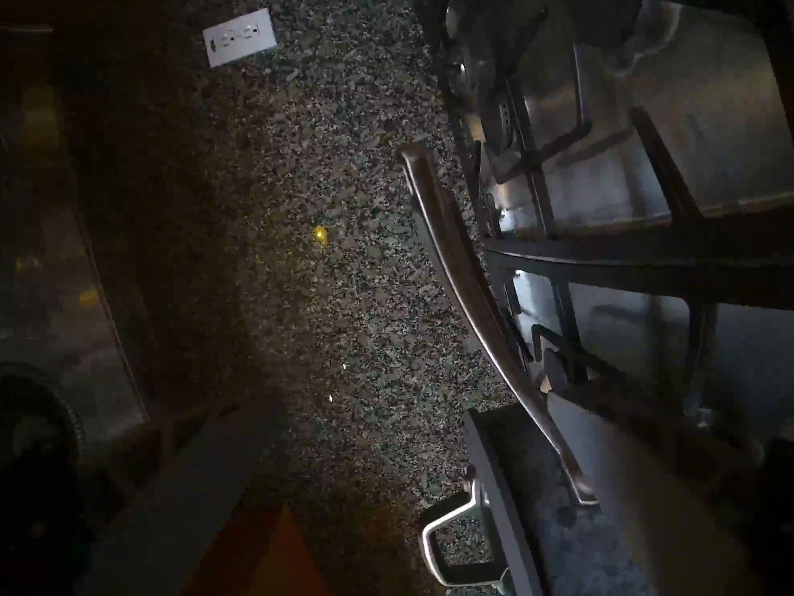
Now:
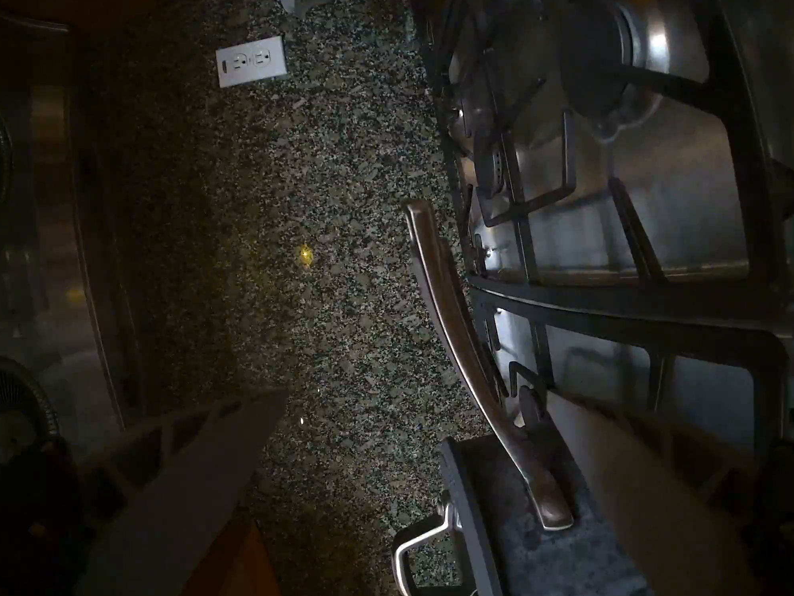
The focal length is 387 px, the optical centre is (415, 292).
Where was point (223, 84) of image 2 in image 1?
[214, 64]
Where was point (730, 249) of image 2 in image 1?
[774, 180]
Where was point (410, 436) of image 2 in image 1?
[435, 407]
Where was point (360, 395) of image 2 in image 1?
[382, 369]
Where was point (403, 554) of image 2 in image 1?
[431, 534]
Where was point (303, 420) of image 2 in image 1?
[329, 398]
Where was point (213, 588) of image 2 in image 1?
[248, 572]
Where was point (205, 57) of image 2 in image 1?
[192, 38]
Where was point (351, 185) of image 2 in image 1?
[353, 155]
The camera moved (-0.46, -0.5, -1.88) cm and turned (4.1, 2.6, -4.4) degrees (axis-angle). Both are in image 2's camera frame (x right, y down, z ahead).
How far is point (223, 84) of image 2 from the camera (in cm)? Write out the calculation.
In image 1: (214, 64)
Lens distortion: too large to triangulate
Estimated depth ≈ 58.8 cm
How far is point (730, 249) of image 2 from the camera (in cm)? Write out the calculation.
In image 1: (774, 180)
Lens distortion: too large to triangulate
Estimated depth ≈ 13.0 cm
